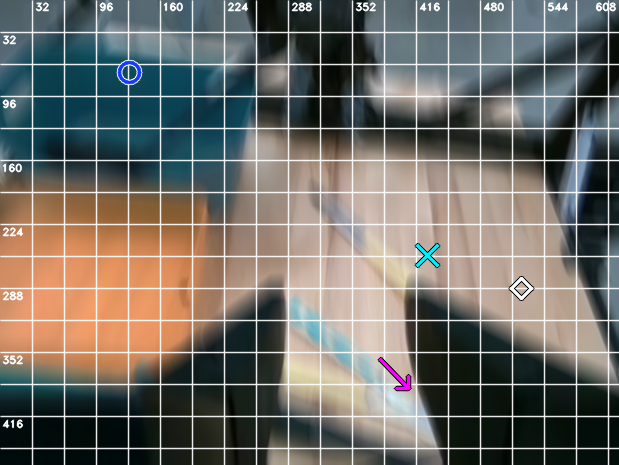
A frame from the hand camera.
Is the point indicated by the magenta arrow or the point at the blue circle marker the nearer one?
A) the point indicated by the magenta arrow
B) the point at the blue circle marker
A
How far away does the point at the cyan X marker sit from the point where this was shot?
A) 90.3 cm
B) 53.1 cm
B
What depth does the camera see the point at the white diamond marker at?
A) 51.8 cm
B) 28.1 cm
A
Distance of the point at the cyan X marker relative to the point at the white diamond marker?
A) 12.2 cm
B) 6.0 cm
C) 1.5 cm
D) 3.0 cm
A
